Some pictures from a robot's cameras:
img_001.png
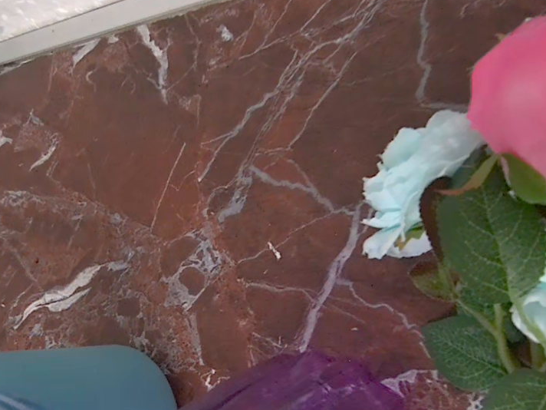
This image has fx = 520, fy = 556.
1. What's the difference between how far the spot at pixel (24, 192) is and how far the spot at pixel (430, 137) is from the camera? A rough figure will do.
roughly 188 mm
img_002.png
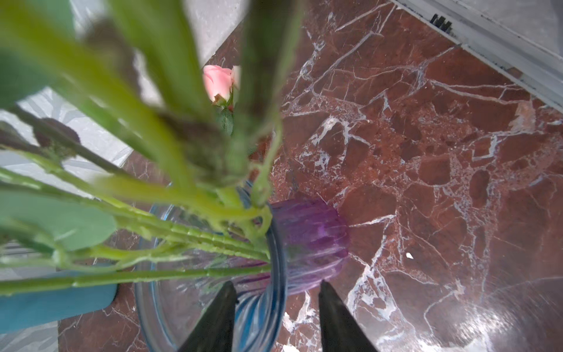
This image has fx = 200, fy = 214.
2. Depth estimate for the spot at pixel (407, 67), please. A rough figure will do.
roughly 276 mm
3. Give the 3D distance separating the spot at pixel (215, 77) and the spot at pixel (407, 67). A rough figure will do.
roughly 279 mm
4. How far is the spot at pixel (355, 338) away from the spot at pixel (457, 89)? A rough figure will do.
roughly 312 mm
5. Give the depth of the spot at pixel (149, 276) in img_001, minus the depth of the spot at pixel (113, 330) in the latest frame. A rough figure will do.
-125 mm
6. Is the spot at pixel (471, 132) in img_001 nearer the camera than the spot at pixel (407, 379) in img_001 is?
yes
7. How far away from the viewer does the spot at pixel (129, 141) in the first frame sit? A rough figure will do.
roughly 376 mm
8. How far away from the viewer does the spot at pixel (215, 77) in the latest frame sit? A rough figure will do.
roughly 312 mm
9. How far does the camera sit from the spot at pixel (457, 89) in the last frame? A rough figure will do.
roughly 246 mm
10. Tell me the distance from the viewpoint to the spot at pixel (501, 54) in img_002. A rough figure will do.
roughly 241 mm
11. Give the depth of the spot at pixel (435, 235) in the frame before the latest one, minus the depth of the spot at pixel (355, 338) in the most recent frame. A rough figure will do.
156 mm
